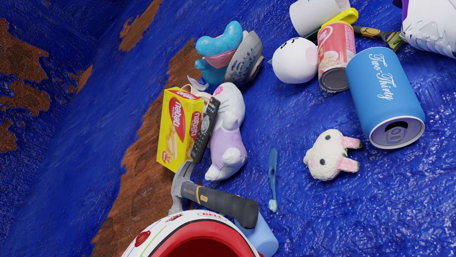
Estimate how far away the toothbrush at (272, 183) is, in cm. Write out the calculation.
Opposite edges: (273, 148), (272, 212)
Physical size parallel to the image plane: about 11.8 cm
Apparent size = sqrt((273 - 272)^2 + (212 - 148)^2) = 64 px
Focal length: about 330 px
Distance = focal length * physical size / apparent size = 330 * 11.8 / 64 = 60.8 cm
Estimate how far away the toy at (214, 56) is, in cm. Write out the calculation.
Opposite edges: (234, 20), (198, 90)
Physical size parallel to the image plane: about 20.2 cm
Apparent size = sqrt((234 - 198)^2 + (90 - 20)^2) = 79 px
Distance = focal length * physical size / apparent size = 330 * 20.2 / 79 = 84.4 cm
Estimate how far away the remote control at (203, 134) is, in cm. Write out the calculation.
Opposite edges: (215, 98), (194, 162)
Physical size parallel to the image plane: about 14.3 cm
Apparent size = sqrt((215 - 194)^2 + (162 - 98)^2) = 67 px
Distance = focal length * physical size / apparent size = 330 * 14.3 / 67 = 70.4 cm
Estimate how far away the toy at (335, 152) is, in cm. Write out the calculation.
Opposite edges: (303, 162), (359, 162)
Physical size parallel to the image plane: about 9.0 cm
Apparent size = 359 - 303 = 56 px
Distance = focal length * physical size / apparent size = 330 * 9.0 / 56 = 53.0 cm
